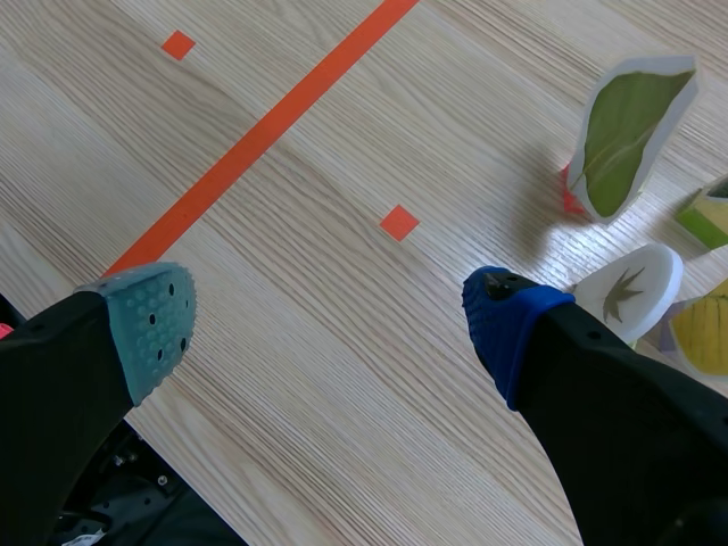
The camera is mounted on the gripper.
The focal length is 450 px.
**farther from camera: the surface at 559,497 than the surface at 577,489?
[1] Yes [2] No**
[1]

**From this vantage point, how far off is the surface at 333,206?
[1] 16.7 centimetres [2] 31.3 centimetres [3] 58.5 centimetres**
[2]

**Using depth, how far is the surface at 333,206 from the surface at 577,489?
[1] 14.9 centimetres [2] 8.8 centimetres [3] 5.2 centimetres [4] 25.3 centimetres**
[4]

**Give me the range from the camera to the surface at 361,349.
[1] 29.1 centimetres [2] 19.6 centimetres**
[1]

